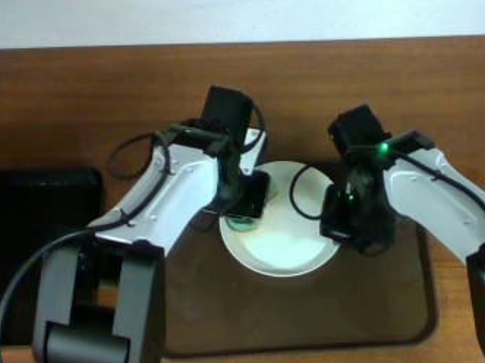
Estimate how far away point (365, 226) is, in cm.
84.7
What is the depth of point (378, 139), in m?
0.781
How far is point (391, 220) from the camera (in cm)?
89.1
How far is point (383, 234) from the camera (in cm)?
87.9
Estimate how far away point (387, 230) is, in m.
0.883
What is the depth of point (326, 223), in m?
0.864
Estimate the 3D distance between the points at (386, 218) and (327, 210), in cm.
8.4
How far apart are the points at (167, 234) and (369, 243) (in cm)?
36.5
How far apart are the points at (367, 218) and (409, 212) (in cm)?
14.4
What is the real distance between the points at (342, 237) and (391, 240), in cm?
6.6
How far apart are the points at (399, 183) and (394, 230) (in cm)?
21.6
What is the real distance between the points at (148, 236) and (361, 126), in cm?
33.1
